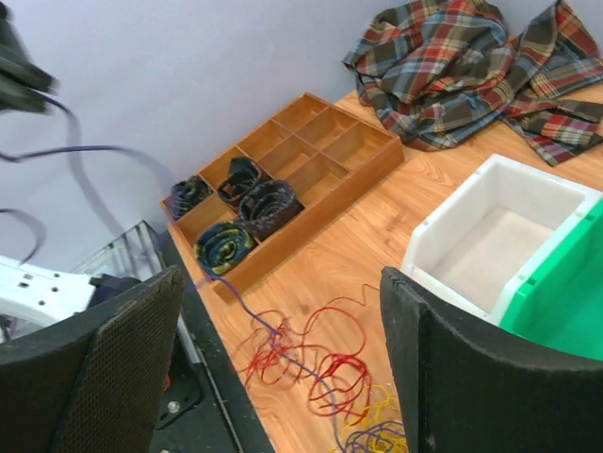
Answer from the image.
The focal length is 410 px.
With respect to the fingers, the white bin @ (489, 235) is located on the right.
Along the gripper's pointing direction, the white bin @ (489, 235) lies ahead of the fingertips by 22.8 centimeters.
